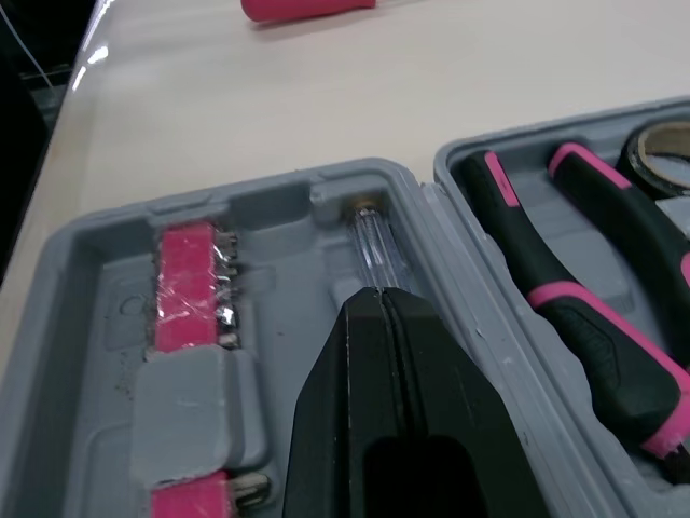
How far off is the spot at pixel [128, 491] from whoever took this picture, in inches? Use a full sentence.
The camera is separated from the spot at pixel [128, 491] by 3.8in.
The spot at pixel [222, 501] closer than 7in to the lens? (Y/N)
Y
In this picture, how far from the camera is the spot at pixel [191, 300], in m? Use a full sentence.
Measured from the camera, the spot at pixel [191, 300] is 0.117m away.
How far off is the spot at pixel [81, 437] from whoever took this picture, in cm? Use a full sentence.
Seen from the camera, the spot at pixel [81, 437] lies at a depth of 10.7cm.
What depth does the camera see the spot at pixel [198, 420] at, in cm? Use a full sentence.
The spot at pixel [198, 420] is at a depth of 9.6cm.
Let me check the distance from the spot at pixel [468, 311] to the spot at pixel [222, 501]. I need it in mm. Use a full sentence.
Measured in 3D, the distance from the spot at pixel [468, 311] to the spot at pixel [222, 501] is 70mm.
